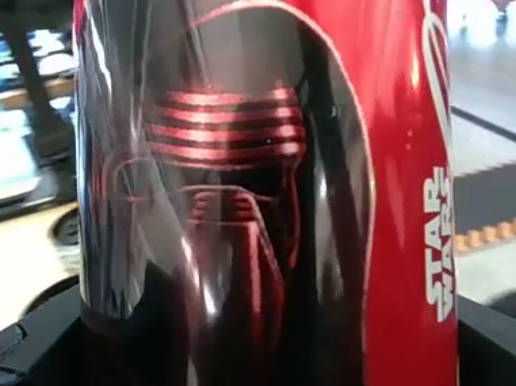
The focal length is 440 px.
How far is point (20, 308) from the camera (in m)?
0.631
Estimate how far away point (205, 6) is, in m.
0.065
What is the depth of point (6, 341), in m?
0.068
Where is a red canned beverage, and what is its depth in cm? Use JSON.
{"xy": [266, 122], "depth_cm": 6.5}
